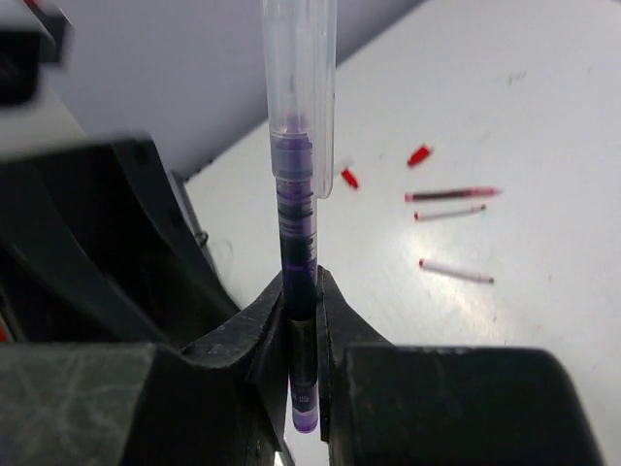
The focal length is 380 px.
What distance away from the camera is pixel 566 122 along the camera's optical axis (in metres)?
0.48

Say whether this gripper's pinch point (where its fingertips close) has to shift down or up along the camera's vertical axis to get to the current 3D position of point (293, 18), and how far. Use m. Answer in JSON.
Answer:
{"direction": "up", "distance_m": 0.057}

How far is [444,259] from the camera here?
0.47m

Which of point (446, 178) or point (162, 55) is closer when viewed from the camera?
point (446, 178)

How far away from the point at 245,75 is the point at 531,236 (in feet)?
1.70

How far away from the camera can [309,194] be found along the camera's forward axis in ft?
0.29

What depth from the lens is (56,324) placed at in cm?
14.7

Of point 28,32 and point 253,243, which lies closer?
point 28,32

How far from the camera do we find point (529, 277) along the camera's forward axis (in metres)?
0.43

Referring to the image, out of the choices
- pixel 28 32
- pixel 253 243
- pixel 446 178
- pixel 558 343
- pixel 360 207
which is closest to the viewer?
pixel 28 32

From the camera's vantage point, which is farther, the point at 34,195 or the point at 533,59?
the point at 533,59

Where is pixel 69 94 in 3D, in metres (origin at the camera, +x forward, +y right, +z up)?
(0.559, -0.369, 0.202)

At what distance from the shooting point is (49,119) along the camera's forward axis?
0.538 ft

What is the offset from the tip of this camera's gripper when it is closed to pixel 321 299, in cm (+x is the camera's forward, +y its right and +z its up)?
(-4.1, 0.6, -0.1)

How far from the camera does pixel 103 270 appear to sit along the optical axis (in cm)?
16.9

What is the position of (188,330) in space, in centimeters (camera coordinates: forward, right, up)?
(18.4, -6.3, -4.8)

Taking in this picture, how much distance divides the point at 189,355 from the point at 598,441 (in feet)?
1.40

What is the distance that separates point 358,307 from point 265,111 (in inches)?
17.20

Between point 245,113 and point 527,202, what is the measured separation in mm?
504

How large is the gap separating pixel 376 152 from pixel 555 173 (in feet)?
0.78

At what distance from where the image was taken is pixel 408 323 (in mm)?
457

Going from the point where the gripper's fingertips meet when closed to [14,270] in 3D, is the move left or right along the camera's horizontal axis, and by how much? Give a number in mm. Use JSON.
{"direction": "left", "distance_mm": 103}

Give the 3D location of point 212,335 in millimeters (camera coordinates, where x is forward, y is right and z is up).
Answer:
(83, -23, -23)

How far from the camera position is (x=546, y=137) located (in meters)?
0.48

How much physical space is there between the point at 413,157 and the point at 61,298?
0.49 meters

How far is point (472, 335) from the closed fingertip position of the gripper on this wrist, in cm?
34.2

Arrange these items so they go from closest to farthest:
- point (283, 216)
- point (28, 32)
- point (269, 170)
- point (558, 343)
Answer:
1. point (283, 216)
2. point (28, 32)
3. point (558, 343)
4. point (269, 170)
